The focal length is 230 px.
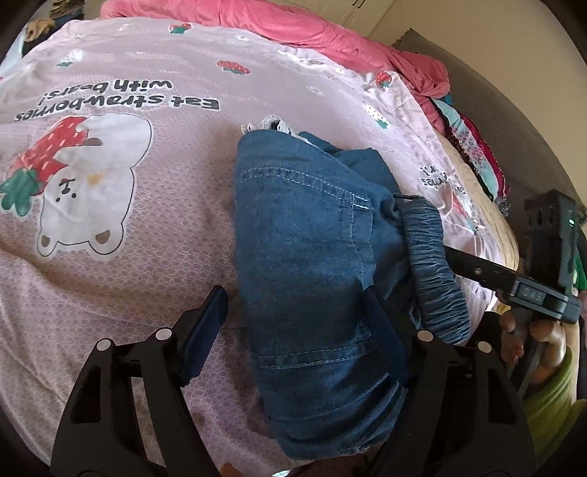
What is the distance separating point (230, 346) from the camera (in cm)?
10.2

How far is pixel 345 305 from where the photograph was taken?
0.334ft

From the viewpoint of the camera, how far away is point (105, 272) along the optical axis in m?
0.087

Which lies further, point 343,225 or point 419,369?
point 343,225

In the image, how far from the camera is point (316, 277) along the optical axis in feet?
0.338

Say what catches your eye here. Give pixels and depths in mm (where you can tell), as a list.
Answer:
- pink printed bedsheet [109,278]: 86 mm
- green sleeve [550,396]

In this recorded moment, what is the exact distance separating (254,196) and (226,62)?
317 mm

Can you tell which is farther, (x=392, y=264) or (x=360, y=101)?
(x=360, y=101)

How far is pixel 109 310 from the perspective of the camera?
0.259ft

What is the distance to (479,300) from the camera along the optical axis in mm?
242

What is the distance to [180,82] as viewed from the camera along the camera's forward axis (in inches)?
7.74

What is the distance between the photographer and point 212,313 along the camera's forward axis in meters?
0.090

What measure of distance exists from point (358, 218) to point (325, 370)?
0.088 m

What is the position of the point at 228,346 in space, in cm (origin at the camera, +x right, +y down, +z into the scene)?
(-3.3, 5.8, 10.1)

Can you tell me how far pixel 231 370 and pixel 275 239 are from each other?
71 mm

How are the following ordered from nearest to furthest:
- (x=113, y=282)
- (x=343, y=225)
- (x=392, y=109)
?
(x=113, y=282), (x=343, y=225), (x=392, y=109)

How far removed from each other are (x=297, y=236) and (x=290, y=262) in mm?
14

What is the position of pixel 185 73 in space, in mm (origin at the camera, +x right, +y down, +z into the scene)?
(-138, -206, 211)
